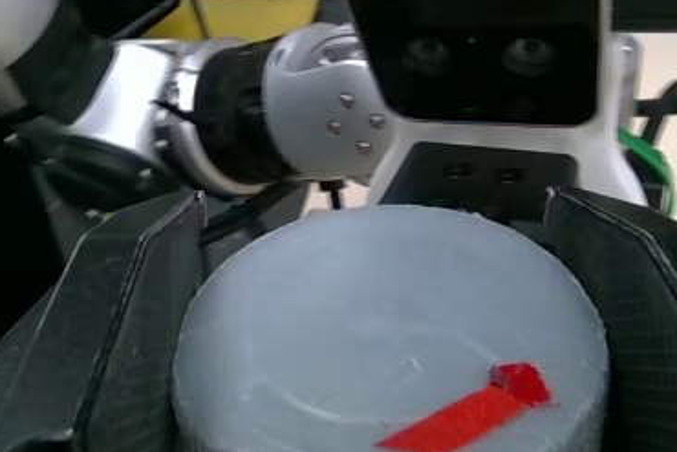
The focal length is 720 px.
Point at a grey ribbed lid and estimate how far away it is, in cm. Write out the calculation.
Position in the image: (385, 355)
Opposite edges: (174, 388), (604, 388)
Size in pixels = 604 − 174 = 430 px
Physical size ≈ 4.2 cm
Distance = focal length × physical size / size in pixels = 720 × 4.2 / 430 = 7.0 cm
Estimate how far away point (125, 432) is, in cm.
6.2
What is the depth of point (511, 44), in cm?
12.8
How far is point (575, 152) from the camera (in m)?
0.151
